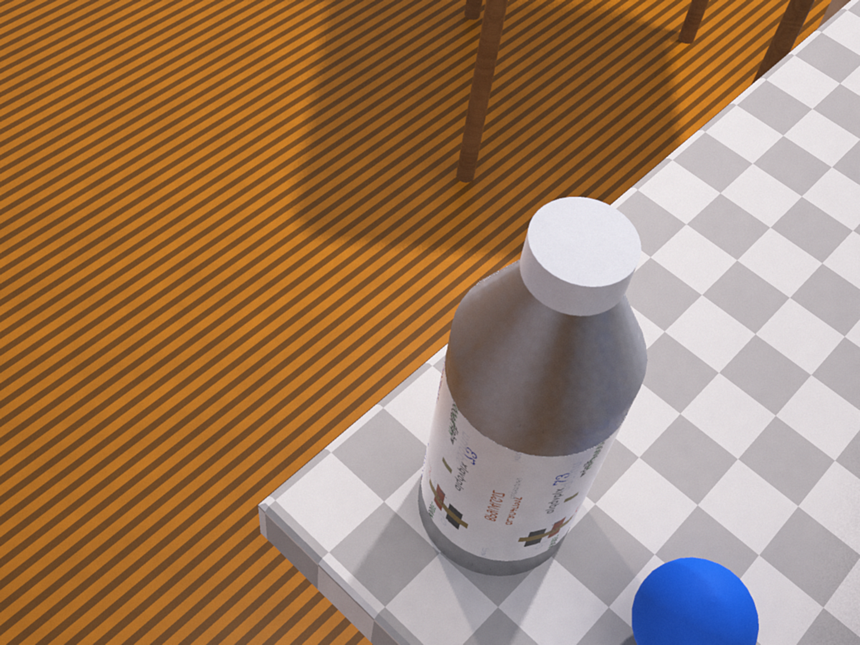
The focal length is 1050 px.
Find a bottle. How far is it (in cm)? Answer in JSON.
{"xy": [533, 390], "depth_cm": 29.4}
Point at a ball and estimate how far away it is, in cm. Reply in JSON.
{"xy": [694, 606], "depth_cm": 34.7}
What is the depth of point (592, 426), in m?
0.30
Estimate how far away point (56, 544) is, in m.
1.23
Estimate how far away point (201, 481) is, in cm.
129.3
